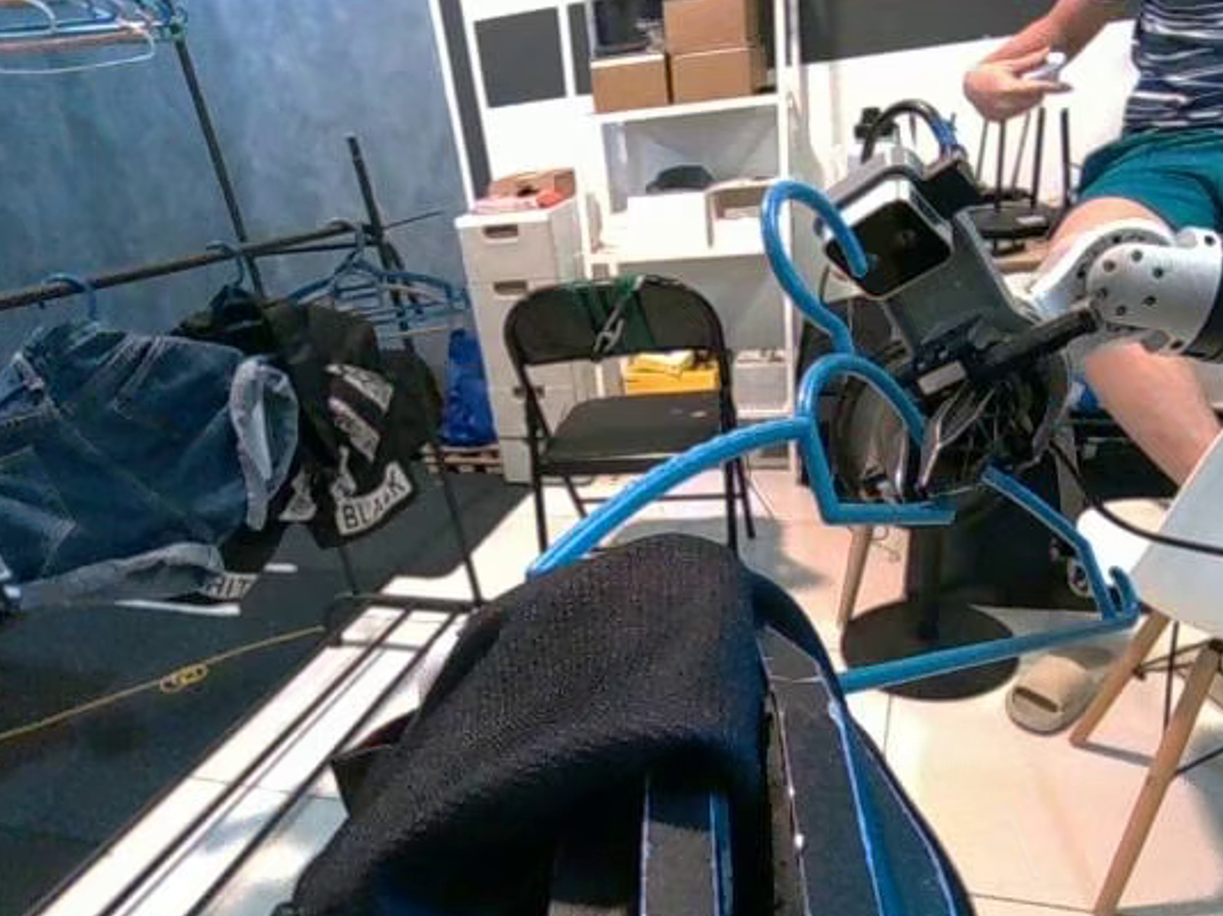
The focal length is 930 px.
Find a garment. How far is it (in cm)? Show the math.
Pixel: (113, 456)
Opposite edges: (118, 330), (133, 593)
Apparent span = √((133 - 118)² + (593 - 330)²) = 263 px
Real span ≈ 29.1 cm
Distance from the camera = focal length · real span / apparent span = 930 · 29.1 / 263 = 102.9 cm
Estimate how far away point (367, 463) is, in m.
1.375
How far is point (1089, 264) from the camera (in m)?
0.401
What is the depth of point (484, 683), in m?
0.088
